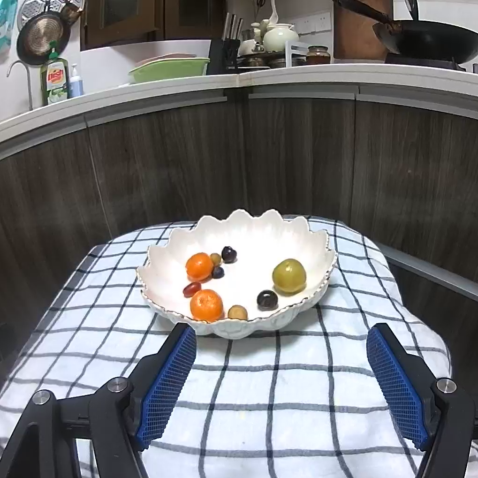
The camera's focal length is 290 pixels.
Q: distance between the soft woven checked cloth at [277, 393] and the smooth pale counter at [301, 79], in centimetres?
60cm.
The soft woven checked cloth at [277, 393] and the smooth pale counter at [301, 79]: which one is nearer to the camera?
The soft woven checked cloth.
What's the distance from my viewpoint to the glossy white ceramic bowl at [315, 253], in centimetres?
44cm.
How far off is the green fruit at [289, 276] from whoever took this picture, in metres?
0.39m.
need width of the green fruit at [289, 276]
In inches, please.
2in.
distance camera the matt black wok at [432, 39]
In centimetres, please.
48cm.
